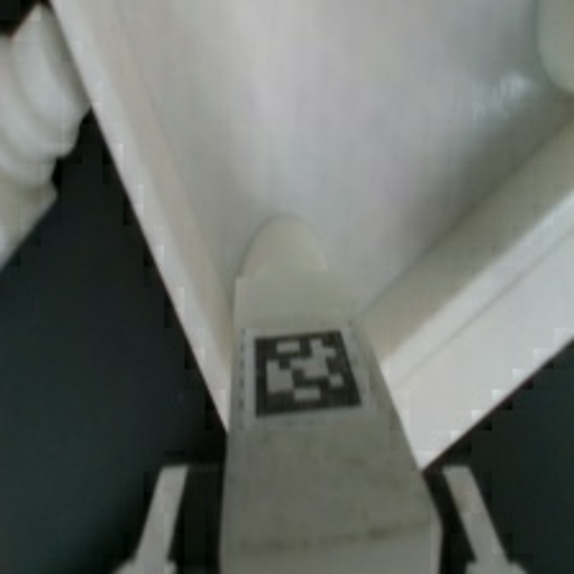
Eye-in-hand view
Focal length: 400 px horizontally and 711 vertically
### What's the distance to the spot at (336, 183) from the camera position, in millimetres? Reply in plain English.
The estimated depth of the spot at (336, 183) from the camera is 140 mm.

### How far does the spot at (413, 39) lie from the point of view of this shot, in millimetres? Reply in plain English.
Looking through the camera, the spot at (413, 39) is about 133 mm away.

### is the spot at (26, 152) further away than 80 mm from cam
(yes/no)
yes

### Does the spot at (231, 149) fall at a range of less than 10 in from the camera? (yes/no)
yes

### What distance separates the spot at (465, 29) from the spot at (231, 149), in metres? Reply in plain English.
In the real scene, the spot at (465, 29) and the spot at (231, 149) are separated by 0.08 m, point to point.

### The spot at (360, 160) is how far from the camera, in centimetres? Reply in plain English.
Seen from the camera, the spot at (360, 160) lies at a depth of 14 cm.

